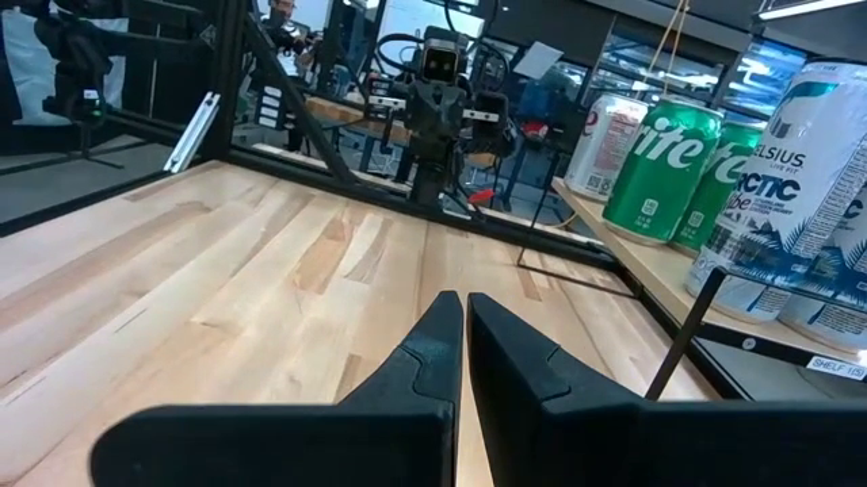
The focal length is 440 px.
Q1. With the photo rotated by one half turn, is the shelf plank near [660, 265] to the left or right of the placed can near [827, 322]?
(a) left
(b) right
A1. (b) right

Q2. Is it true or false that the placed can near [827, 322] lies on the side of the green can near [672, 149] opposite the right?
(a) false
(b) true
A2. (a) false

Q3. Turn the image a quarter turn anticlockwise: which of the green can near [672, 149] or the placed can near [827, 322] is then nearer the left-hand edge?
(a) the placed can
(b) the green can
A3. (b) the green can

